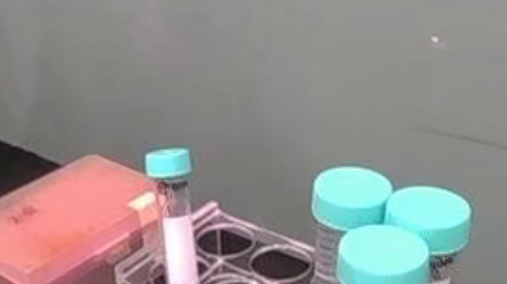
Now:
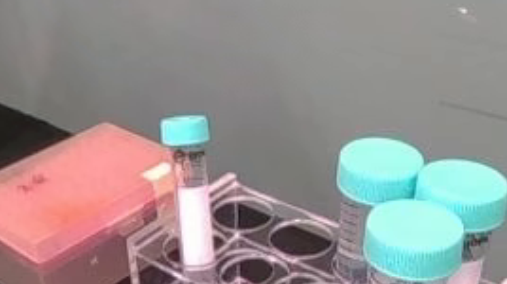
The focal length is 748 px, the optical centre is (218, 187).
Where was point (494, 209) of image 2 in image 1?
[458, 232]
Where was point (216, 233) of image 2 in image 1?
[200, 260]
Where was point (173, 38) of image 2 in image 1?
[156, 69]
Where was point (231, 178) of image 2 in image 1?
[213, 207]
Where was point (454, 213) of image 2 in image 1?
[420, 236]
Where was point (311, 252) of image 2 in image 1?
[290, 276]
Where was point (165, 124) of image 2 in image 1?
[149, 157]
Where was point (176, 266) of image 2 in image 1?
out of view
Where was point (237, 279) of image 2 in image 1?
out of view
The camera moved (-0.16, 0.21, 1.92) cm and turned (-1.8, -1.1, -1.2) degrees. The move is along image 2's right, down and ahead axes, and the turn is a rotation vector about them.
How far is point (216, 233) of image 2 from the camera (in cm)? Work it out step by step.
Same point in image 1: (200, 260)
Lens distortion: small
Corrected for the turn = (200, 260) rotated by (1.8, 1.1, 1.2) degrees = (213, 236)
Shift in x = 213 - 216 = -3 px, too small to triangulate
Estimated depth ≈ 35.6 cm
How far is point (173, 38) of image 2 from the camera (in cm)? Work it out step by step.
Same point in image 1: (156, 69)
Lens distortion: small
Corrected for the turn = (156, 69) rotated by (1.8, 1.1, 1.2) degrees = (173, 44)
Shift in y = 44 - 38 = 6 px, too small to triangulate
Estimated depth ≈ 88.7 cm
